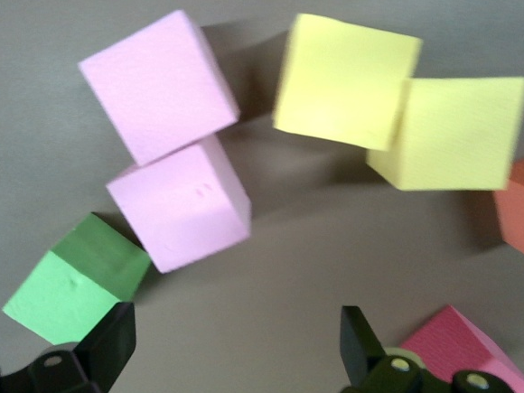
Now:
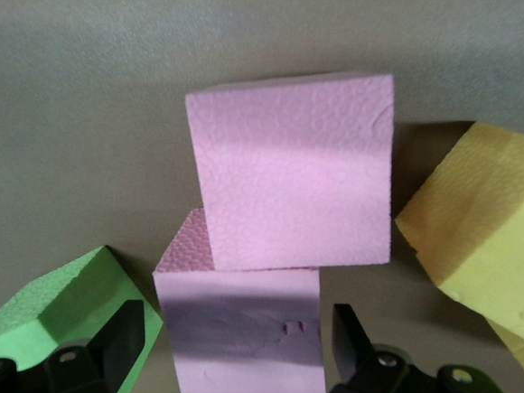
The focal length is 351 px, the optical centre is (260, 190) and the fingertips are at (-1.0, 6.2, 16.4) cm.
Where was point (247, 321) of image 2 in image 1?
[175, 197]
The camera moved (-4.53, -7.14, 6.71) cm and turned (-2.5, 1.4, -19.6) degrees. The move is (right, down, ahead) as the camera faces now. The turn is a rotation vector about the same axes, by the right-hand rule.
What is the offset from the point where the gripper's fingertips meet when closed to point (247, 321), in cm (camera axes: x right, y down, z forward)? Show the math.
Same point in image 1: (175, 197)
Lens distortion: small
With the camera's turn undone = (175, 197) rotated by (2.5, -1.4, 19.6) degrees = (171, 151)
Shift in y = 151 - 321 = -170 px
Pixels from centre = 151 - 190 = -39 px
Depth = (focal length * move down - pixels from centre * move ahead) / shift = (351 * (-7.14) - (-39) * 6.71) / (-170) = (-2506.14 - (-261.69)) / (-170) = -2244.45 / (-170) = 13.2 cm
Right of the camera = (x - centre x) * depth / focal length = (247 - 260) * 13.2 / 351 = -0.5 cm
Down from the camera = (y - centre y) * depth / focal length = (321 - 190) * 13.2 / 351 = 4.9 cm
Offset = (right, down, depth) - fingertips = (-0.5, 4.9, 13.2) - (-1.0, 6.2, 16.4) = (0.5, -1.3, -3.2) cm
Between the fingers? maybe
